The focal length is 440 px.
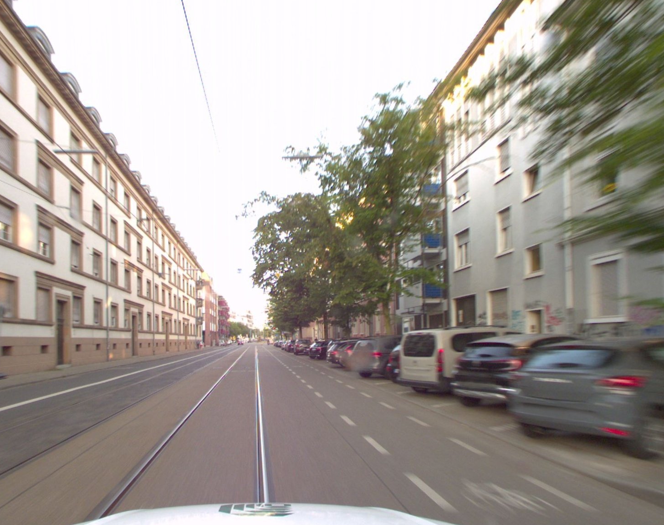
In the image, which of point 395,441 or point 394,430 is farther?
point 394,430

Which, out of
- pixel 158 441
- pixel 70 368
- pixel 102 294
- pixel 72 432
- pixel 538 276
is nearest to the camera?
pixel 158 441

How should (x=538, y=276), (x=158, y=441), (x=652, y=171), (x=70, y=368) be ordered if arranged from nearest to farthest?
(x=652, y=171)
(x=158, y=441)
(x=538, y=276)
(x=70, y=368)

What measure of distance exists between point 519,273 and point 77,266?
2324 centimetres

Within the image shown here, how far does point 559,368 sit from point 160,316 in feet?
148

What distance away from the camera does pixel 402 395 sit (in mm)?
11941

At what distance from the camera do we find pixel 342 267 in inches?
781

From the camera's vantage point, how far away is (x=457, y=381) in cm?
1001

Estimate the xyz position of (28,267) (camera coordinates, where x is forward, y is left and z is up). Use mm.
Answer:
(18403, 14005, -61)

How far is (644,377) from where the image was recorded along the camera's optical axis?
6.18m

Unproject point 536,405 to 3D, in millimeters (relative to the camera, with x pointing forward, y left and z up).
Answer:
(6664, -2811, -2037)

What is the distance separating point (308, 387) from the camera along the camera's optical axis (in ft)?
44.1

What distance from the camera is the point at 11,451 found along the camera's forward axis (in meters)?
5.00

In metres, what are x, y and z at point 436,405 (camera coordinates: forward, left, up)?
(10.09, -2.24, -3.18)

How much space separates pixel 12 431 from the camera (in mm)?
6174

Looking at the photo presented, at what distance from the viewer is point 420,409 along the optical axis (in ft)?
32.1

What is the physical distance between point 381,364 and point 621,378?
35.2 feet

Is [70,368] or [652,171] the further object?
[70,368]

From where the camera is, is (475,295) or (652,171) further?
(475,295)

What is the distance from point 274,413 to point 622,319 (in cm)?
1116

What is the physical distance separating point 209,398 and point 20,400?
492 centimetres

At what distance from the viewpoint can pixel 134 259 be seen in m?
36.5

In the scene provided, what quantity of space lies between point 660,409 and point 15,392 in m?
14.5
